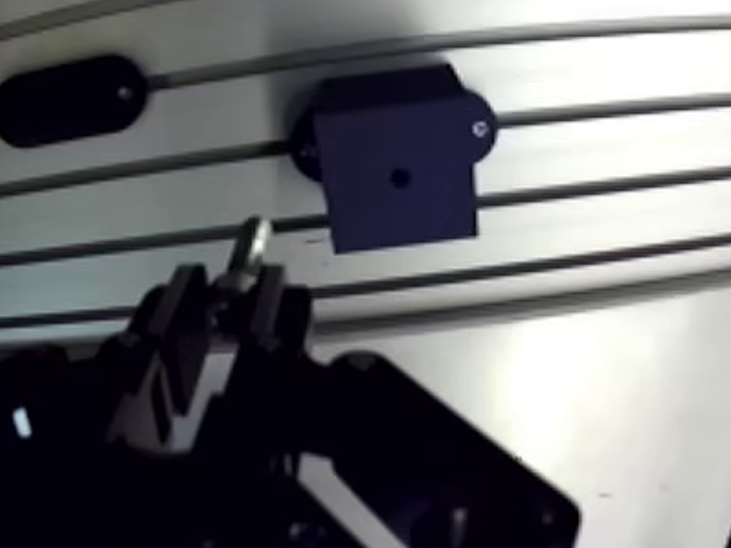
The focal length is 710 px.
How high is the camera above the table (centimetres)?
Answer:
39.2
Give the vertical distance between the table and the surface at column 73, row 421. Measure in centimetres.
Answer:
31.0
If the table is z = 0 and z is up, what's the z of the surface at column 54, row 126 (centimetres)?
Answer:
1.6
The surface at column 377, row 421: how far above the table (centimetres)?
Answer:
29.8
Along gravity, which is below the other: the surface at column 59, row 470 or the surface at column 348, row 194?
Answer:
surface at column 348, row 194
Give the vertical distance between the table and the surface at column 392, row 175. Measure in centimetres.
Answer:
6.3
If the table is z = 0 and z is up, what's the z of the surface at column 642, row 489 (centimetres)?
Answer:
0.0
